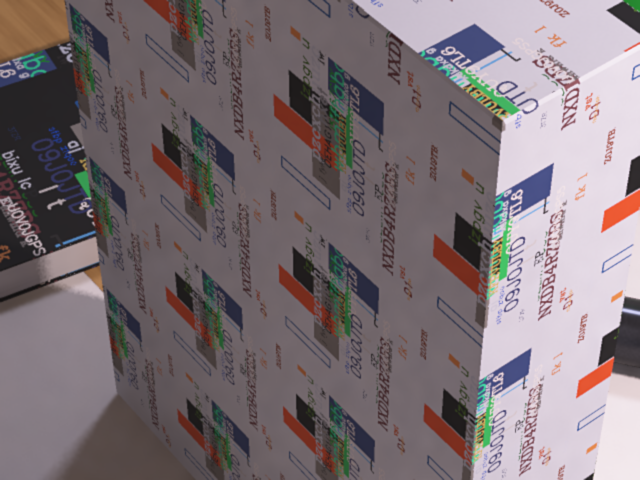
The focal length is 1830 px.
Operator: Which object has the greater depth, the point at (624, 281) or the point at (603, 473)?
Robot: The point at (603, 473) is further away.
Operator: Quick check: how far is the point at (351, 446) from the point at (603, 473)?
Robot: I'd say 170 millimetres.
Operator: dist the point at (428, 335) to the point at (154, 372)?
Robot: Best guess: 213 millimetres.
